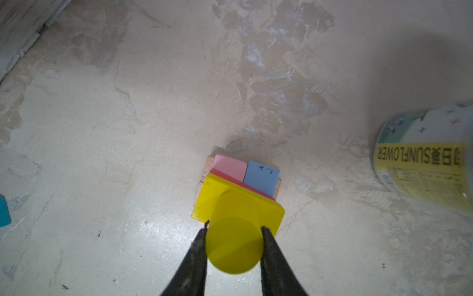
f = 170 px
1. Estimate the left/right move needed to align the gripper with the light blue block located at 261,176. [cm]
right 2.6
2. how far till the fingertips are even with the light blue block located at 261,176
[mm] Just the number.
58
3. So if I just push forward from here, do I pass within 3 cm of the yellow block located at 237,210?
Yes
